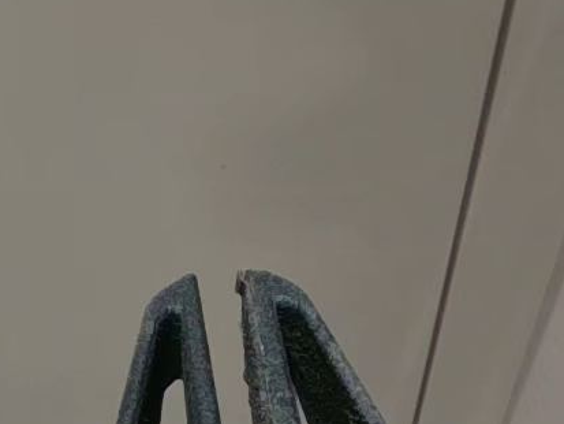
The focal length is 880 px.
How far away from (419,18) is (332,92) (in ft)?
0.137

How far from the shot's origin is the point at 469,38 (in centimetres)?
36.0

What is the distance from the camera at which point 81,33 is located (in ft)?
1.093

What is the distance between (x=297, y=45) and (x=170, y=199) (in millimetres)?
84

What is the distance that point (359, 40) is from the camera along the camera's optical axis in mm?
352

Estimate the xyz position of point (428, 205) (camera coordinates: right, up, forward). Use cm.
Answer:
(6.3, 0.1, 40.3)

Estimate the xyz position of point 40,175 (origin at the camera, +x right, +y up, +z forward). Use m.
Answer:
(-0.102, 0.015, 0.365)

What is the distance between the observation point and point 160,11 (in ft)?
1.093

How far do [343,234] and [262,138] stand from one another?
0.064 meters

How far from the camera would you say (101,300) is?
16.01 inches

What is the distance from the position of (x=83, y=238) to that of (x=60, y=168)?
0.037 metres

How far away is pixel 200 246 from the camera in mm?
398

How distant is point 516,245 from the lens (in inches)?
16.61

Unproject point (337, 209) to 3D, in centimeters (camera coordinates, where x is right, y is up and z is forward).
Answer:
(2.3, 0.0, 39.7)

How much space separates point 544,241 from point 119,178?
0.643ft

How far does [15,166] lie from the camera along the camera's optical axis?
36.1 cm

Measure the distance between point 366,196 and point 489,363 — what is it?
130mm

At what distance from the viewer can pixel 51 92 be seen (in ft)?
1.132
